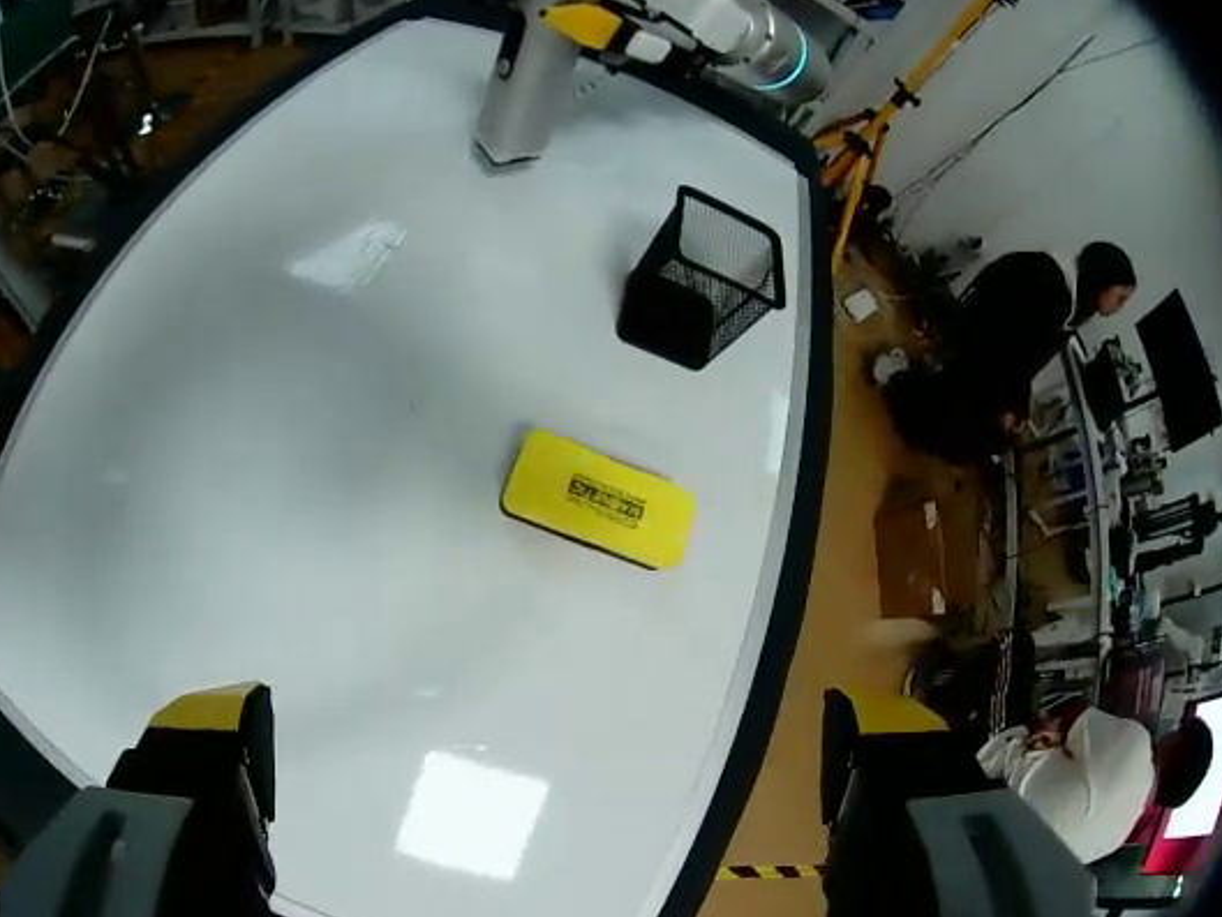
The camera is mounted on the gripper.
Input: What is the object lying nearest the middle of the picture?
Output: A yellow whiteboard eraser
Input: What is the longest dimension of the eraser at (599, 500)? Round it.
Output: 11 cm
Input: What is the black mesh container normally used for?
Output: Holding pens and pencils
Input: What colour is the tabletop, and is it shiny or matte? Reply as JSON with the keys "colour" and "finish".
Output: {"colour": "white", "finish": "shiny"}
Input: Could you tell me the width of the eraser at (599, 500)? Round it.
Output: 5 cm
